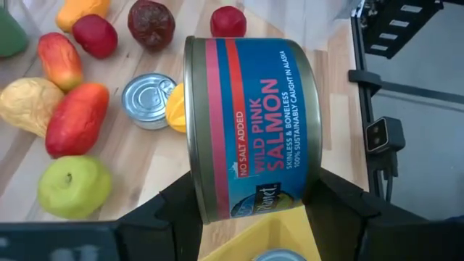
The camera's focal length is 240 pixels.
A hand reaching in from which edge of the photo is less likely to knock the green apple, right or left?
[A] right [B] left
A
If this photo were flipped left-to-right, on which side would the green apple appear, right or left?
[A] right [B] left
A
